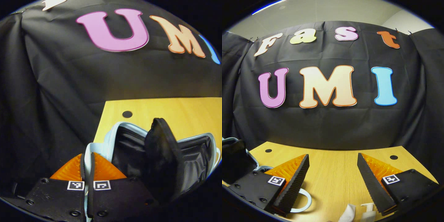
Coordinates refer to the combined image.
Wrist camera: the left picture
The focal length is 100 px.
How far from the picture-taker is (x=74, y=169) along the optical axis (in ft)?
0.268

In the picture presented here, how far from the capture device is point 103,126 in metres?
0.539

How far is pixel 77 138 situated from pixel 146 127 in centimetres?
64.2

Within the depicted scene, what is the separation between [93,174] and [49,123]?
73.0 centimetres

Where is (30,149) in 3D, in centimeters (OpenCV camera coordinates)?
(-55.6, 32.6, 48.3)

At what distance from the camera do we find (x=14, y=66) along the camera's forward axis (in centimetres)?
30.7

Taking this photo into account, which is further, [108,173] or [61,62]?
[61,62]

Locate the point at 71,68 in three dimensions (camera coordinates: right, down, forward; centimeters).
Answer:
(-21.2, -27.9, 47.6)

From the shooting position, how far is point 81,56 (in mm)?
419

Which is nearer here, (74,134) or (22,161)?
(22,161)

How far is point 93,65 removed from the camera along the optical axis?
462 mm

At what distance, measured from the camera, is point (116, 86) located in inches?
21.59

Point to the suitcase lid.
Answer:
(89, 153)

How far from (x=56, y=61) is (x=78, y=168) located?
0.580 m

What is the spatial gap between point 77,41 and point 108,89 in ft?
1.157

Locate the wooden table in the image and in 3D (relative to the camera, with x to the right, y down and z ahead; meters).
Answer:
(169, 108), at (0.367, -0.019, 0.533)

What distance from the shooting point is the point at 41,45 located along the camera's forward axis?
12.71 inches

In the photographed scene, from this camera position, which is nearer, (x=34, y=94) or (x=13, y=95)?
(x=13, y=95)

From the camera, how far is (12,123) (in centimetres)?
37.6
